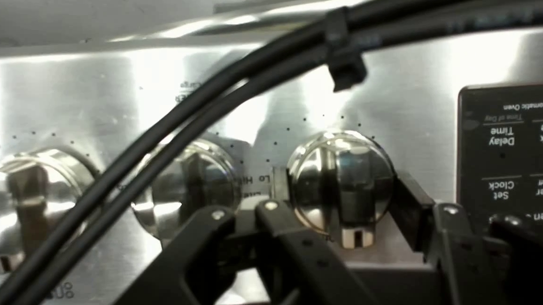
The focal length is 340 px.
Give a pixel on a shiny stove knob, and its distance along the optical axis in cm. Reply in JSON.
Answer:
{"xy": [340, 181], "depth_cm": 14.2}

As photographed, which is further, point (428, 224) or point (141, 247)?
point (141, 247)

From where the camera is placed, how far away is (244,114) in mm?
169

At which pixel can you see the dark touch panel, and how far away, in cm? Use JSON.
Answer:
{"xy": [509, 149], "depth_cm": 17.2}

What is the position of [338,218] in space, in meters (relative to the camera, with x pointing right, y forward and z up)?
(0.028, 0.145, -0.028)

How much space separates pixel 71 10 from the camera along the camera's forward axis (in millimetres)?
1021

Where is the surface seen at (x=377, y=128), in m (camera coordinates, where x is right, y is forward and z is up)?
(0.053, 0.171, 0.012)

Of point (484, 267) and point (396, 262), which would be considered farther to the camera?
point (396, 262)

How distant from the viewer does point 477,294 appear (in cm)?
7.7

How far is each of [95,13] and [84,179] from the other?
41.08 inches

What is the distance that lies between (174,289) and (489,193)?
16.5 cm

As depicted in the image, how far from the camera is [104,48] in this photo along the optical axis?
6.42 inches

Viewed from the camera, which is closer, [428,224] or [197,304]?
[197,304]

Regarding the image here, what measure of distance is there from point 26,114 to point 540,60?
24.9 centimetres

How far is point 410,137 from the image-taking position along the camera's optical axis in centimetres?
17.2

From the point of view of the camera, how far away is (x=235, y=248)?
0.113 meters

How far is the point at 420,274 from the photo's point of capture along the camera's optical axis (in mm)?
95

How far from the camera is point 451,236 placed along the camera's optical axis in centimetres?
10.2

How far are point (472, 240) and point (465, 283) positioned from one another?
0.076 feet
